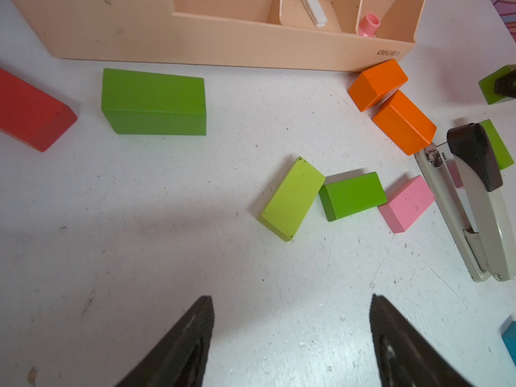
(1) is the pink block located at <406, 204> over 0.02 metres wide
(Y/N)
Solution: Y
(2) Say the depth of the lime block located at <292, 198>. Use a full sentence.
Solution: The range from the camera to the lime block located at <292, 198> is 0.177 metres.
(3) For the log: distance between the lime block located at <292, 198> and the pink block located at <406, 204>? Reply in plain English.
Solution: Straight-line distance, the lime block located at <292, 198> to the pink block located at <406, 204>: 0.116 metres.
